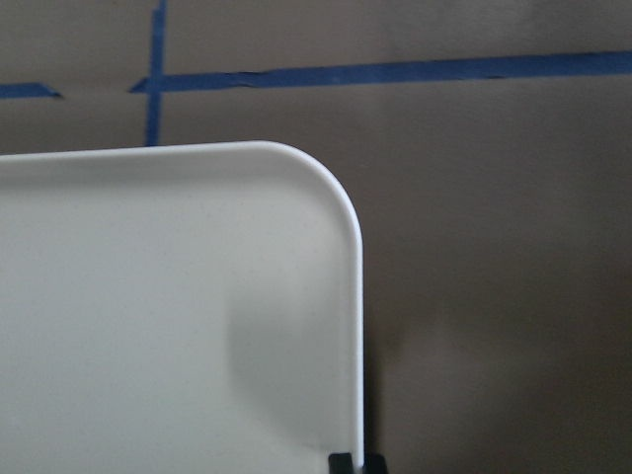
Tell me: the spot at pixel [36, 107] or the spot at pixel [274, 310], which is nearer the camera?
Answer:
The spot at pixel [274, 310].
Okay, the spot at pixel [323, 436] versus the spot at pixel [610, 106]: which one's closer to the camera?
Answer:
The spot at pixel [323, 436].
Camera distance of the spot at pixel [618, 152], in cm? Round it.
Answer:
About 20 centimetres.
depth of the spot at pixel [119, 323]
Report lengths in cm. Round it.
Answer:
About 19 centimetres.
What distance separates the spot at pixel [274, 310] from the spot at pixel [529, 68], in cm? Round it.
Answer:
About 16 centimetres.
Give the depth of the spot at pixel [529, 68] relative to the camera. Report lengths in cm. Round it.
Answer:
About 21 centimetres.
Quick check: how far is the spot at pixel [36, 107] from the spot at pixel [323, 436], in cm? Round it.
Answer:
About 29 centimetres.
